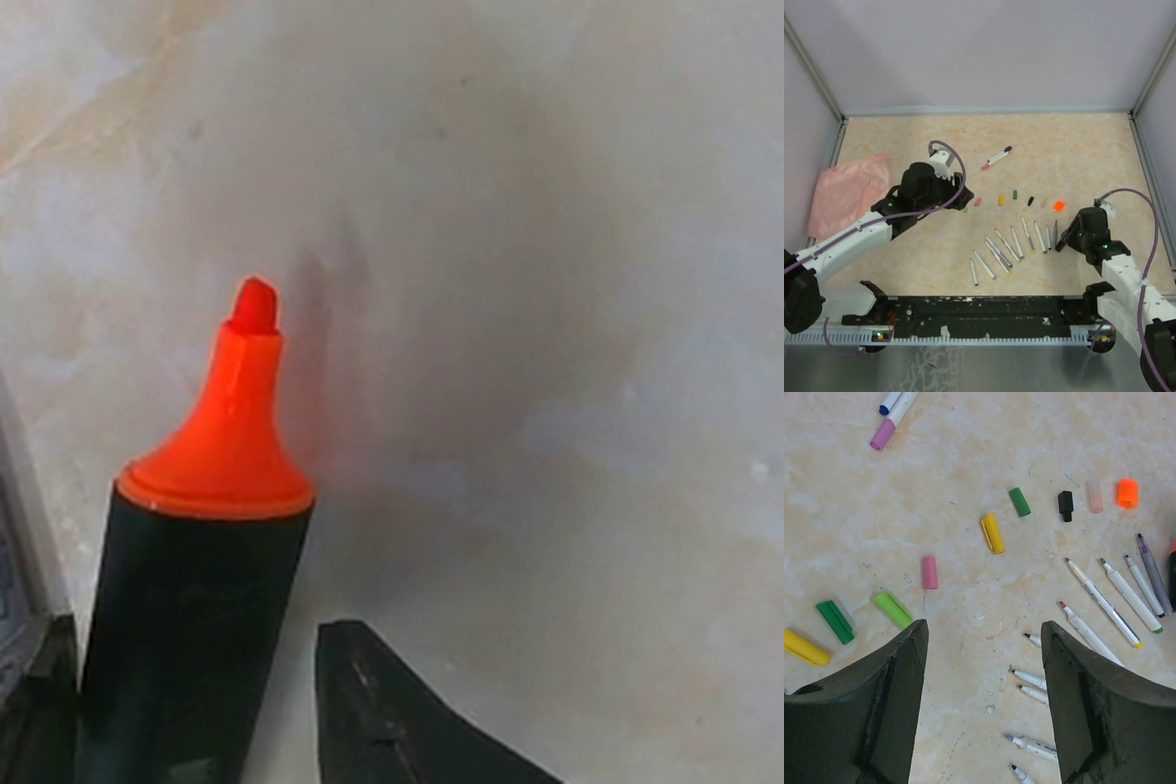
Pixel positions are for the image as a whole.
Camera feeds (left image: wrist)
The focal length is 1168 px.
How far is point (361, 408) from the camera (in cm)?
15.0
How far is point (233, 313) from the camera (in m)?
0.140
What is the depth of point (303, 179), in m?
0.146
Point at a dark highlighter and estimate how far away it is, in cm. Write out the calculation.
Location: (182, 747)
Edge pixels: (92, 615), (271, 659)
Apparent size = sqrt((271 - 92)**2 + (659 - 615)**2) = 184 px
Real size ~ 2.4 cm
Distance = focal length * real size / apparent size = 1168 * 2.4 / 184 = 15.2 cm
